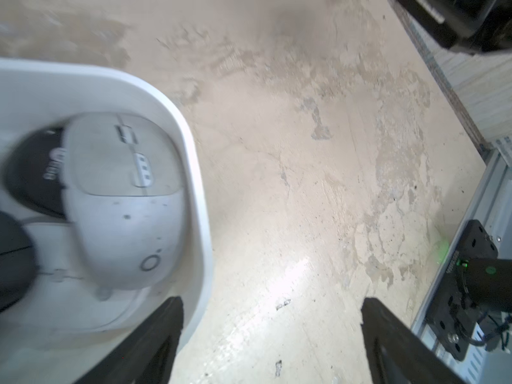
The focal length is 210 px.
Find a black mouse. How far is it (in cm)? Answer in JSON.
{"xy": [34, 173], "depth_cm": 12.7}
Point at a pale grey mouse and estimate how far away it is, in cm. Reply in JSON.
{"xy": [124, 206], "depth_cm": 12.1}
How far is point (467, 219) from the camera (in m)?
0.367
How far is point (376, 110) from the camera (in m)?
0.325
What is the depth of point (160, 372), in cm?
8.0
